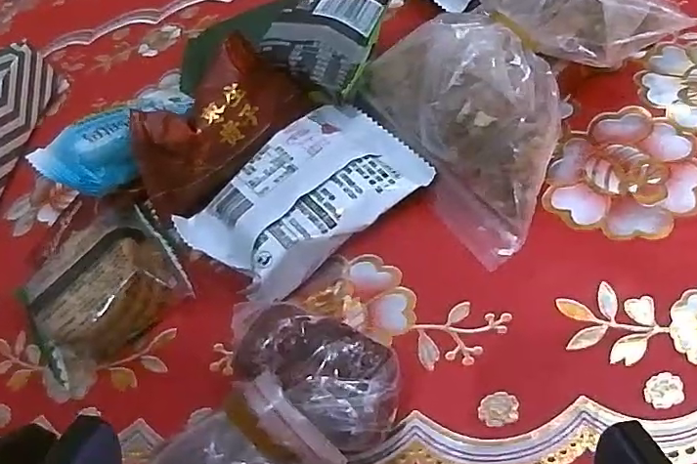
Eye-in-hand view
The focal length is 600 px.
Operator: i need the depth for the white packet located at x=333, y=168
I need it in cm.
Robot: Maybe 20.7 centimeters.
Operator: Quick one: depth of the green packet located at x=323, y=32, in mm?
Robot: Its depth is about 223 millimeters.
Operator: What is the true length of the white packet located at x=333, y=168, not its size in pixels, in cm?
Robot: It measures roughly 7.6 centimeters.
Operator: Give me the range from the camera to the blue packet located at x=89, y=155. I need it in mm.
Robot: Approximately 218 millimeters.
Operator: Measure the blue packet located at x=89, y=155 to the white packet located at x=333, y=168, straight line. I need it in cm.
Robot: That's roughly 9.8 centimeters.
